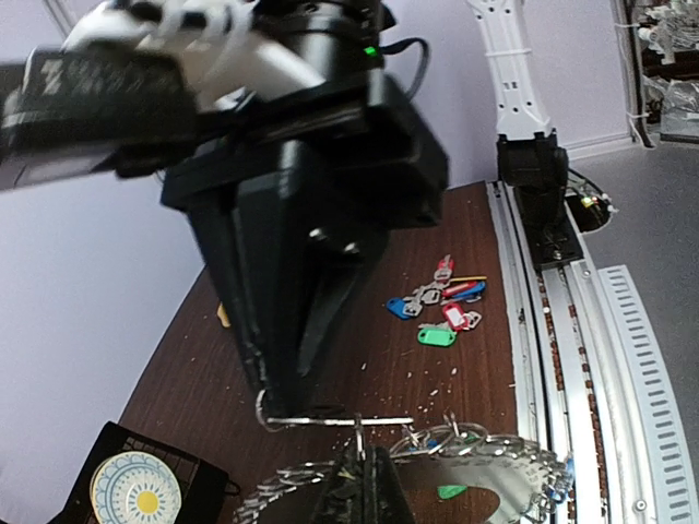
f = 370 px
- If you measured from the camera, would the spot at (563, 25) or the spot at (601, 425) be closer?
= spot at (601, 425)
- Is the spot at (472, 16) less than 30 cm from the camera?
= no
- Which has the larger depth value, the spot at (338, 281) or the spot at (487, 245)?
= spot at (487, 245)
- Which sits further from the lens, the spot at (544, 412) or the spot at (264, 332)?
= spot at (544, 412)
